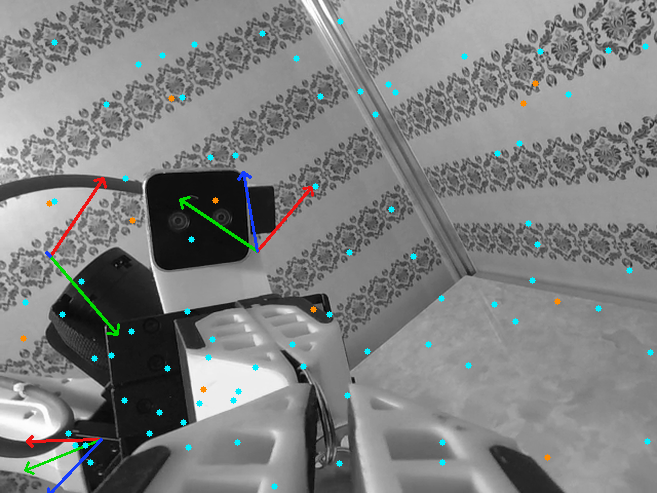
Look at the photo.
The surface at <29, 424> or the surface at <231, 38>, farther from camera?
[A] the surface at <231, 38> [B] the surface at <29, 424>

[A]

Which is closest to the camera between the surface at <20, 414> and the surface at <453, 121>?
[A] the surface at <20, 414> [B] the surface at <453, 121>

[A]

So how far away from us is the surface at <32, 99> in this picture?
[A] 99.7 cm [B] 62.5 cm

[B]

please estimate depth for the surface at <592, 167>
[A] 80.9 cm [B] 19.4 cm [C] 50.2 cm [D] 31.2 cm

[C]

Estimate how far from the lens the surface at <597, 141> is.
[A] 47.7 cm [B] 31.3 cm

[A]

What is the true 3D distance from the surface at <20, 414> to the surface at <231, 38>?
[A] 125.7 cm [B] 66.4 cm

[B]

